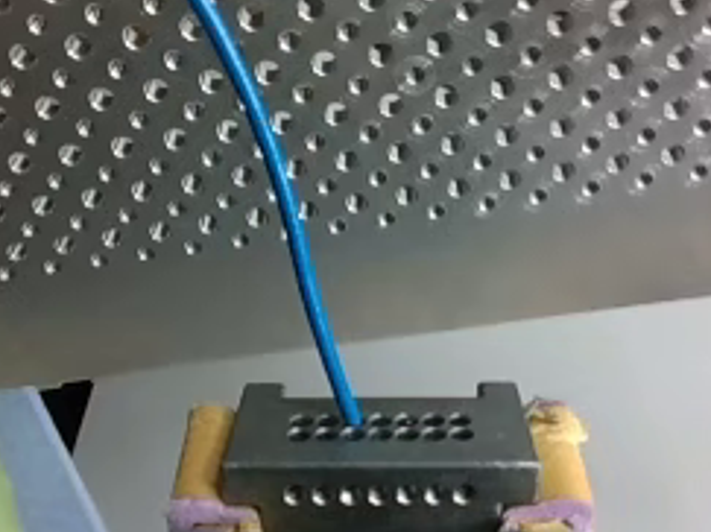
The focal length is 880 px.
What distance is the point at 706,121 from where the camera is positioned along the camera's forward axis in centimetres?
32.2

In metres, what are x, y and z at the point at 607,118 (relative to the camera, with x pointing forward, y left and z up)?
(0.320, -0.091, 0.053)

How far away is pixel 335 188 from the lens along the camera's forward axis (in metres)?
0.34

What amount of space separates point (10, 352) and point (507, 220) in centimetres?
22.9

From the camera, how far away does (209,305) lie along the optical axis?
38.2 cm

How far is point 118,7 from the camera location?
29.3cm

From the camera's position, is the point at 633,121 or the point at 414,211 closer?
the point at 633,121

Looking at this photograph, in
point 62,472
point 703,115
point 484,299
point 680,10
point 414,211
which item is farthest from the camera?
point 62,472

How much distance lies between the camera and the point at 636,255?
1.185 feet

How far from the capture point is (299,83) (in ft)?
1.02

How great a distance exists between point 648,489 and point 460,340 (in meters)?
0.24

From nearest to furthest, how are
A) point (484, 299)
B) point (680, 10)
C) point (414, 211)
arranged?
1. point (680, 10)
2. point (414, 211)
3. point (484, 299)

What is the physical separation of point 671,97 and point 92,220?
8.78 inches

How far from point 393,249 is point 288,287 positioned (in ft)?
0.16

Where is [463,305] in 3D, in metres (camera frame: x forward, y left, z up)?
(0.380, -0.047, -0.017)

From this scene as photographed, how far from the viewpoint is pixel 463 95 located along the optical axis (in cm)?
31.3

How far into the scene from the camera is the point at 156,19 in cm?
29.5

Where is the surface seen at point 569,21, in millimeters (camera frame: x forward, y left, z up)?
(299, -72, 82)

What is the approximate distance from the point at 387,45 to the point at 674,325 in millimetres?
439

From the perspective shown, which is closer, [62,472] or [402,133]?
[402,133]

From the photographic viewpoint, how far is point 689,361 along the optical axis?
659 mm

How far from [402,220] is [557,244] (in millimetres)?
64

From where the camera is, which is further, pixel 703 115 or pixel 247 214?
pixel 247 214
